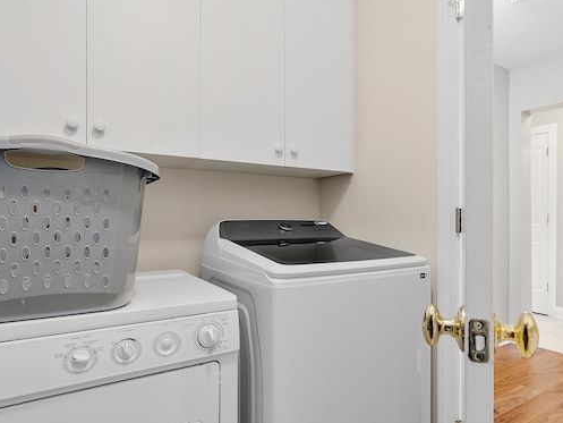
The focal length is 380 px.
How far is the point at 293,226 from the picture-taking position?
1.83m

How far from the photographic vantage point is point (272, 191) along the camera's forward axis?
2.03 m

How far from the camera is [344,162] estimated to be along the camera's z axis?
73.6 inches

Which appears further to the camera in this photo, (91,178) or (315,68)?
(315,68)

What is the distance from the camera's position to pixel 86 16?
1323 mm

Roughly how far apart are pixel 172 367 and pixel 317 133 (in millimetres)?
1190

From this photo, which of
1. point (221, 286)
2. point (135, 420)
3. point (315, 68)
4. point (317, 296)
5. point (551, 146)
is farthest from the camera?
point (551, 146)

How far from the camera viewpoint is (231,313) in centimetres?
114

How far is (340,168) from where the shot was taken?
6.07ft

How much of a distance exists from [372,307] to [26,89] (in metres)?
1.32

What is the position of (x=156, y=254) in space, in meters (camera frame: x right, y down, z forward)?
(-0.56, 0.19, 1.73)

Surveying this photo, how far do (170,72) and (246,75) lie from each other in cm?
31

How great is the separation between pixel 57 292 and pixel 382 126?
1424mm

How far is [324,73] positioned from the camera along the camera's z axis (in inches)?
71.1

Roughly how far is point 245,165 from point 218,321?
77cm

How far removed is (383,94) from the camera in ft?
5.72

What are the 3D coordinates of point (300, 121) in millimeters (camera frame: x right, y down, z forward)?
(92, -411, 1734)

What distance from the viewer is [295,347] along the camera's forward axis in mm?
1150

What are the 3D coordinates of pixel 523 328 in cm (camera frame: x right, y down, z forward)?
(33, 16, 49)

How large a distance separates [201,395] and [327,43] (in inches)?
62.7

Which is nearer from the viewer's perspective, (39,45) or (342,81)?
(39,45)

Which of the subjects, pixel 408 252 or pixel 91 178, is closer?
pixel 91 178

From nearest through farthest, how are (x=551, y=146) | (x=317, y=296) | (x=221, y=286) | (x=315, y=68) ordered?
(x=317, y=296) < (x=221, y=286) < (x=315, y=68) < (x=551, y=146)
